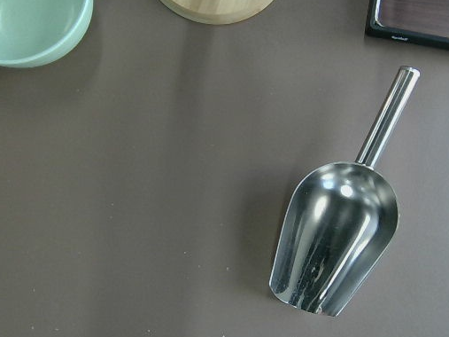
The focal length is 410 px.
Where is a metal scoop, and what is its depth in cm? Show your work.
Pixel: (342, 214)
Endpoints: (296, 307), (415, 69)
Apparent span = √((415 − 296)² + (307 − 69)²) = 266 px
True span ≈ 23.5 cm
Depth = focal length × true span / apparent span = 410 × 23.5 / 266 = 36.2 cm
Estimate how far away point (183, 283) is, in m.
0.39
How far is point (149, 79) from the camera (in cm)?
39.7
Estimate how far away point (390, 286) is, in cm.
39.5
